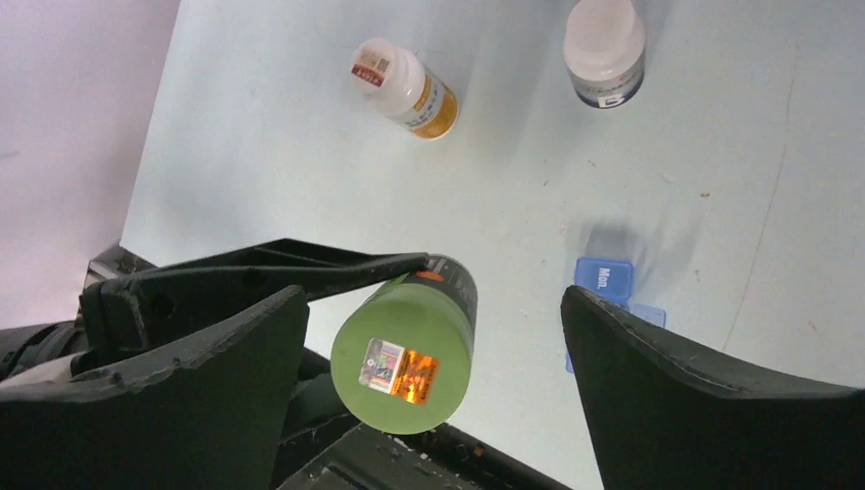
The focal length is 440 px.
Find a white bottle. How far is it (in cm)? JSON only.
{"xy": [605, 35], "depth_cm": 25.7}
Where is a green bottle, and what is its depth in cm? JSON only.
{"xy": [404, 344], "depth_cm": 14.8}
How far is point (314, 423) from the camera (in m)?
0.174
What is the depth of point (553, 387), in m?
0.344
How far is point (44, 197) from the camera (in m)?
0.536
